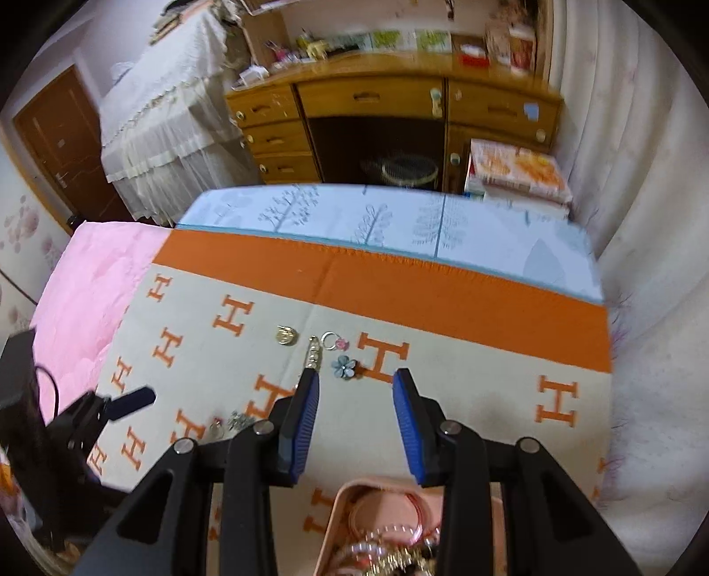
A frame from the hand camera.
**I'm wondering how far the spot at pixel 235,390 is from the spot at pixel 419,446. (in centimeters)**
22.2 centimeters

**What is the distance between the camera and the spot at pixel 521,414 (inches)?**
7.4 inches

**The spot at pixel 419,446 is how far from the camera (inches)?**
2.9 inches

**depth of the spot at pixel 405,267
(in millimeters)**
278 millimeters

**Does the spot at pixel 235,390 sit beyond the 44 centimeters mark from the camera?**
no

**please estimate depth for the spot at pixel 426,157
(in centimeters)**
89.8 centimeters

